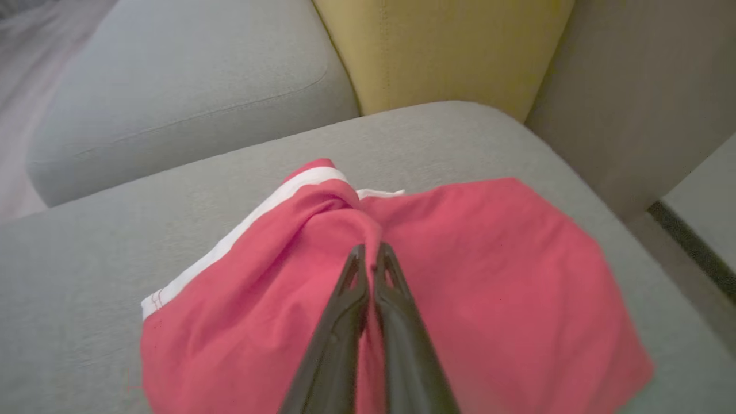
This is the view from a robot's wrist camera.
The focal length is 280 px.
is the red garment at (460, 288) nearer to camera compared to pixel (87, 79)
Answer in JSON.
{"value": true}

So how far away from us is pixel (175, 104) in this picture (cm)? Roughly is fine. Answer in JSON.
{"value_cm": 42}

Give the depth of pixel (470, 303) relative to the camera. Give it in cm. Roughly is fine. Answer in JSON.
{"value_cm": 17}

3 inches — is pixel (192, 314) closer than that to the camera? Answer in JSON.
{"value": false}

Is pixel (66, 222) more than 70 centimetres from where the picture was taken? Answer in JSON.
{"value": false}

